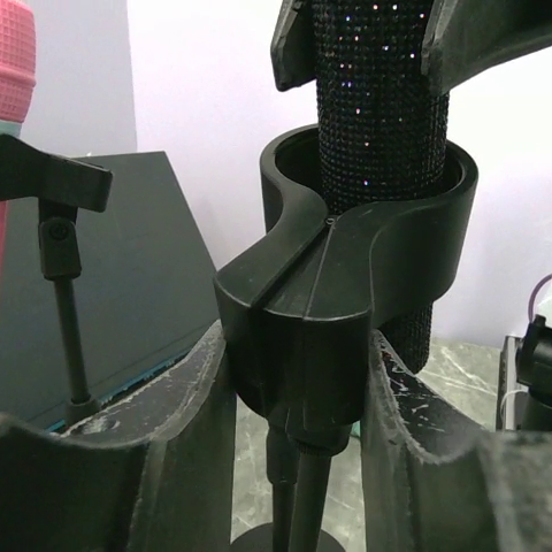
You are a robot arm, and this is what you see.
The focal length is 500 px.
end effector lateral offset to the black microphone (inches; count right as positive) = +0.8
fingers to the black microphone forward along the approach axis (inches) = 1.4
